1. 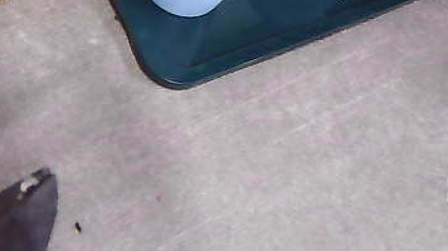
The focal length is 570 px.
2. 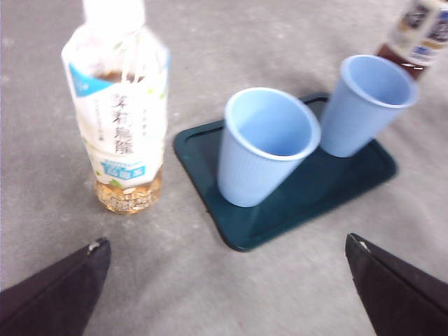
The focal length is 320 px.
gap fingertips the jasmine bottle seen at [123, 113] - 122 millimeters
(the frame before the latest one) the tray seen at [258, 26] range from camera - 381 millimeters
